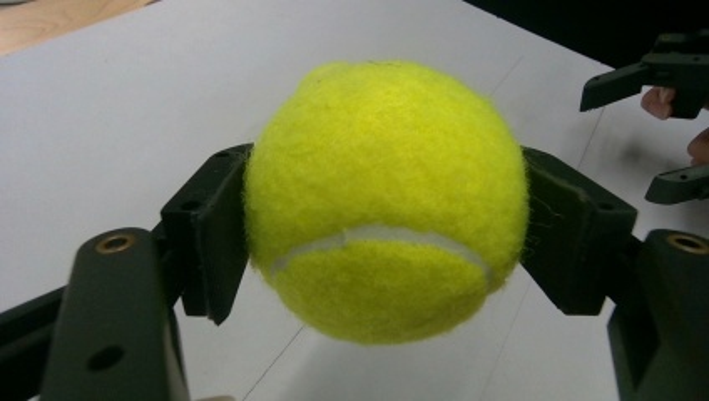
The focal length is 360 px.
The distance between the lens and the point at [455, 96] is 7.8 cm.
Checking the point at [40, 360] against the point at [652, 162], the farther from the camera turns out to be the point at [652, 162].
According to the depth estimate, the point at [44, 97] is 24.9 cm from the camera.
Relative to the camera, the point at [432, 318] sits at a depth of 7.7 cm.
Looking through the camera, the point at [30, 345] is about 6.4 cm away.
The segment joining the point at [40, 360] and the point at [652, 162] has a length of 40.7 cm.
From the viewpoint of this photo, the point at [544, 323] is 21.0 cm away.
